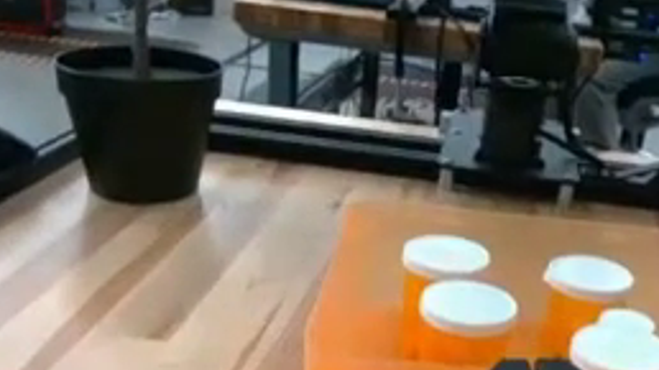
1. I'm trying to figure out if the surface at <458, 14> or the surface at <111, 343> is closer to the camera. Which?
surface at <111, 343>
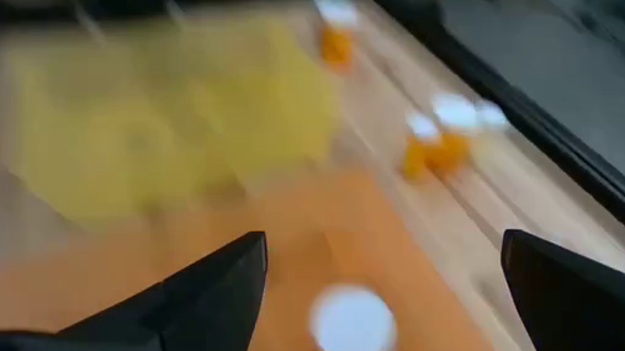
2. I'm trying to figure out if the surface at <273, 344> or the surface at <428, 112> is closer to the camera. Which?
surface at <273, 344>
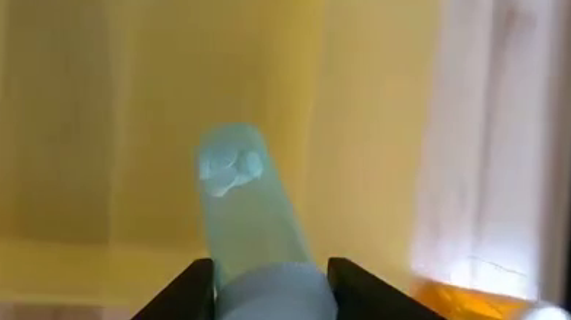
3. I'm trying to figure out if the surface at <136, 176> or the surface at <525, 208> is closer to the camera. Which?
surface at <136, 176>
